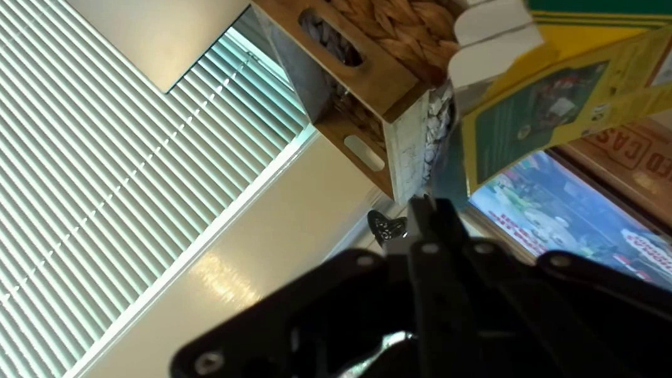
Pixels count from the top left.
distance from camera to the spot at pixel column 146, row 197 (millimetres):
801
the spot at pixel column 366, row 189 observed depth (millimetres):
725
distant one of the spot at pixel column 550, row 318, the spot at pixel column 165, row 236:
spot at pixel column 165, row 236
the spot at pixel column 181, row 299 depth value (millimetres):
721
